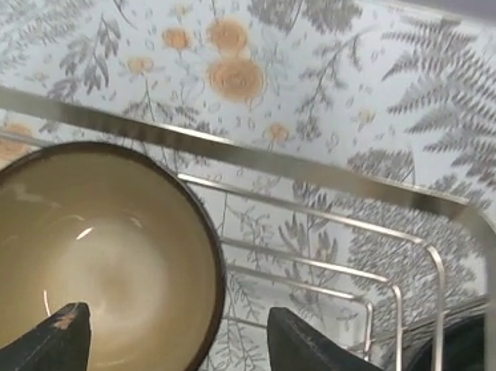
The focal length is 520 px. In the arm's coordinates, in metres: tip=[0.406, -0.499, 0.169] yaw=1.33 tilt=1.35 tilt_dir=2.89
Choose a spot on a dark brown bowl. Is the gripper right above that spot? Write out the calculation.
Dark brown bowl: at (88, 277)
Spot straight below the gripper: (167, 369)
Offset right in the picture ~ -0.034 m
Offset up in the picture ~ 0.039 m
Picture right, in the arm's axes = (cos(yaw), sin(yaw)) = (cos(1.33), sin(1.33)) = (0.238, 0.971)
Picture up, in the arm's axes = (-sin(yaw), cos(yaw)) = (-0.971, 0.238)
Move = offset right * picture right + offset up * picture up = -0.034 * (0.238, 0.971) + 0.039 * (-0.971, 0.238) = (-0.046, -0.024) m
Target = tip + move = (0.406, -0.499) + (-0.046, -0.024) = (0.360, -0.523) m
Distance to move = sqrt((-0.046)**2 + (-0.024)**2) = 0.052 m
Lined up (within 0.02 m)? 0.052 >= 0.02, so no
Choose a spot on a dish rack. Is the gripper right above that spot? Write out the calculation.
Dish rack: at (299, 169)
Spot straight below the gripper: (167, 369)
Offset right in the picture ~ 0.051 m
Offset up in the picture ~ 0.075 m
Picture right, in the arm's axes = (cos(yaw), sin(yaw)) = (cos(1.33), sin(1.33)) = (0.238, 0.971)
Picture up, in the arm's axes = (-sin(yaw), cos(yaw)) = (-0.971, 0.238)
Move = offset right * picture right + offset up * picture up = 0.051 * (0.238, 0.971) + 0.075 * (-0.971, 0.238) = (-0.061, 0.067) m
Target = tip + move = (0.406, -0.499) + (-0.061, 0.067) = (0.345, -0.432) m
Distance to move = sqrt((-0.061)**2 + 0.067**2) = 0.091 m
Lined up (within 0.02 m)? 0.091 >= 0.02, so no
